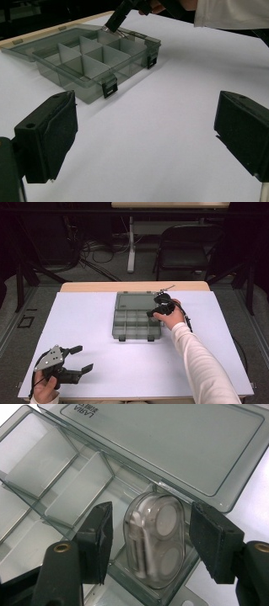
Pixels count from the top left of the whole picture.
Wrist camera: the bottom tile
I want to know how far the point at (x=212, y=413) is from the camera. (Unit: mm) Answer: 175 millimeters
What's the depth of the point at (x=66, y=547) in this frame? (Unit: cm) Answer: 6.5 centimeters
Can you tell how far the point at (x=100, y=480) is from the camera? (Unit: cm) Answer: 16.1 centimeters
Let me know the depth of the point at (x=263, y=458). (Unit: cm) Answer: 16.0 centimeters
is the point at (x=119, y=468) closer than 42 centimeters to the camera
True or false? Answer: true
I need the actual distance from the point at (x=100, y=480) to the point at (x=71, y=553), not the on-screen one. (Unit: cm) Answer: 10.7 centimeters
